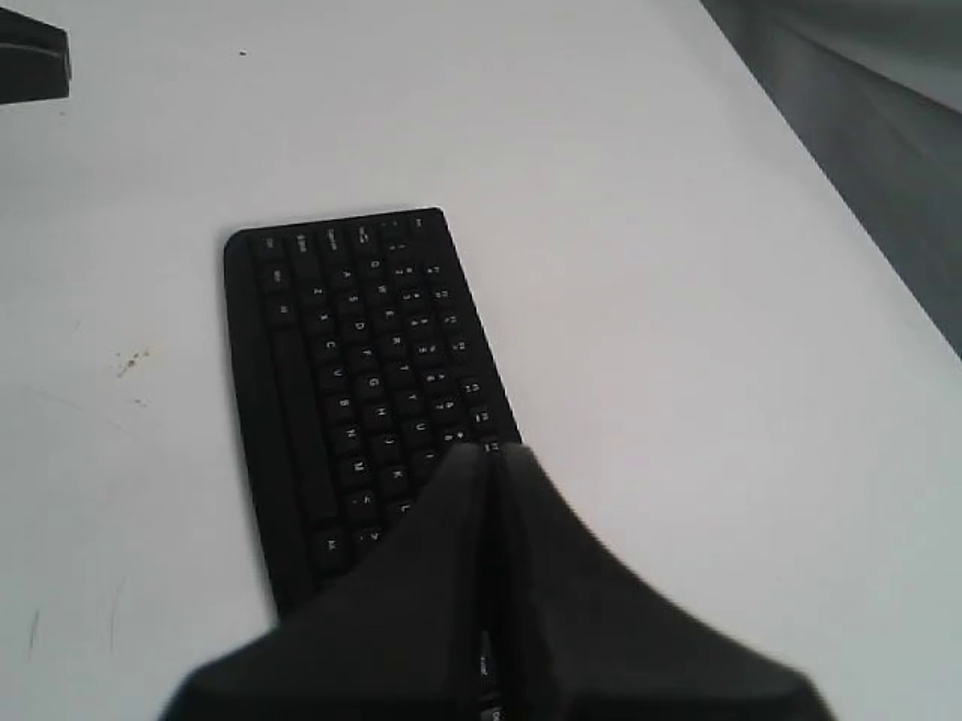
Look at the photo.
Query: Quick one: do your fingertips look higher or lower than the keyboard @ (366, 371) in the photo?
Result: Lower.
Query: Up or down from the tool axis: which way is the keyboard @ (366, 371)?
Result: Down.
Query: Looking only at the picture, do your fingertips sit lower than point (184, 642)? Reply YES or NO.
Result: NO.
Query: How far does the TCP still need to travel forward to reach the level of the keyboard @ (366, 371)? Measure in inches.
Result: About 11 in.
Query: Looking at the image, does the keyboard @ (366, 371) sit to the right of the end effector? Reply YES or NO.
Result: NO.
